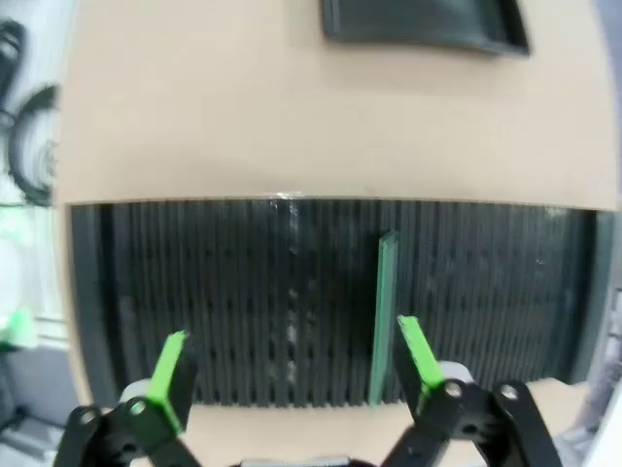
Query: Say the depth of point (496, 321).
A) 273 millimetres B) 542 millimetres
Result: A) 273 millimetres
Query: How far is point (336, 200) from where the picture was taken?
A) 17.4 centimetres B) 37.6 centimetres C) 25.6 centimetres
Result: C) 25.6 centimetres
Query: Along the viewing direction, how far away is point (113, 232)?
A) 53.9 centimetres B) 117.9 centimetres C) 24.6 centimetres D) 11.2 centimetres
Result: C) 24.6 centimetres
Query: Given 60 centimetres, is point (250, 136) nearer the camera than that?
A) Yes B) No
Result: A) Yes
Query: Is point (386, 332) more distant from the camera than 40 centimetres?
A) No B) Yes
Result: A) No
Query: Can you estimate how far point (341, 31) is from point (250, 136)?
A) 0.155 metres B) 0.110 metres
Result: B) 0.110 metres
